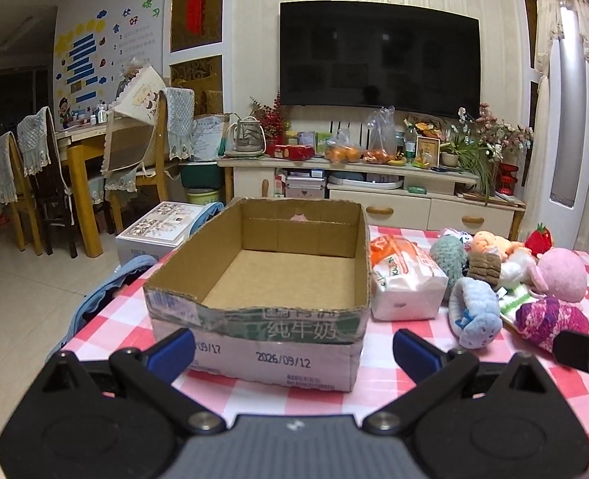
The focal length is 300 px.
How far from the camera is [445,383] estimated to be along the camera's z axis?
70 millimetres

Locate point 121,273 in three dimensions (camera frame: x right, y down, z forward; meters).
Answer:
(-0.274, 0.050, 0.421)

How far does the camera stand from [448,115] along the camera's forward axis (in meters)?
1.456

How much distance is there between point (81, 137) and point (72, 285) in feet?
2.449

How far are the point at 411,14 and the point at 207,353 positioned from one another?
186.3cm

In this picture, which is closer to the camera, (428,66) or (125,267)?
(125,267)

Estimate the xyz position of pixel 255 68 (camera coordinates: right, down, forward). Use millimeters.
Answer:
(-230, -1031, 1605)

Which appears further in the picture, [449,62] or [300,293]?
[449,62]

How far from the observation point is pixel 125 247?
24.02 inches

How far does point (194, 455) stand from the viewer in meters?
0.046

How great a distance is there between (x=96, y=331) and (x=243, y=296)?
21.1 centimetres

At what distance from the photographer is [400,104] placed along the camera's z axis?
1501 millimetres

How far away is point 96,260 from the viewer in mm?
1418

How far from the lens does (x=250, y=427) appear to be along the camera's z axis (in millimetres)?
54

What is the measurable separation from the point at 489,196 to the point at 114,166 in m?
2.062

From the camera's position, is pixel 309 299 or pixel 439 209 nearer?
pixel 309 299

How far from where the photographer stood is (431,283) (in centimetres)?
33.6
